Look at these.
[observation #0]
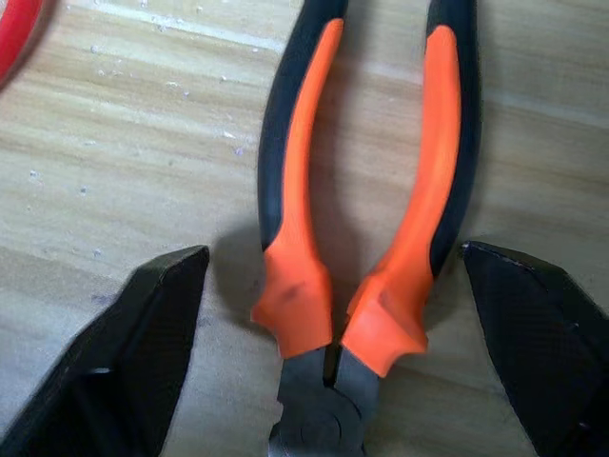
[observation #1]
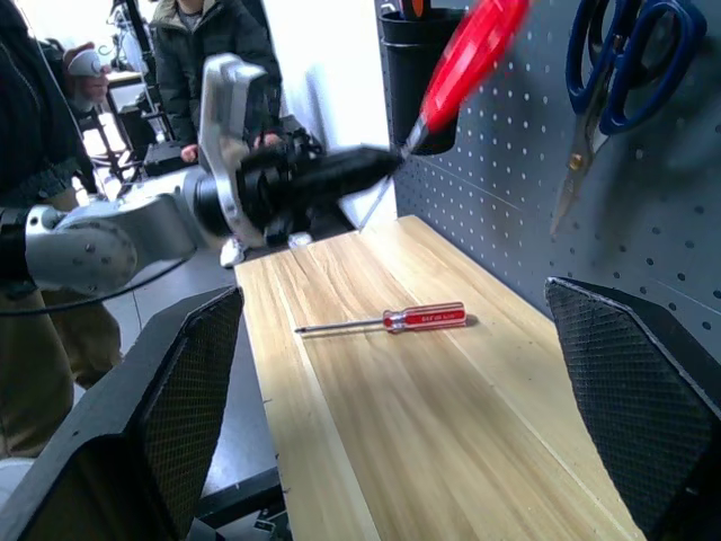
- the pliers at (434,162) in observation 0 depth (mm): 90
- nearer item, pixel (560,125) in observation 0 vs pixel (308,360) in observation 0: pixel (308,360) in observation 0
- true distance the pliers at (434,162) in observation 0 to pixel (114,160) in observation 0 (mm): 89
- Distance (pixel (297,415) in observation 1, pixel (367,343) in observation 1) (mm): 109
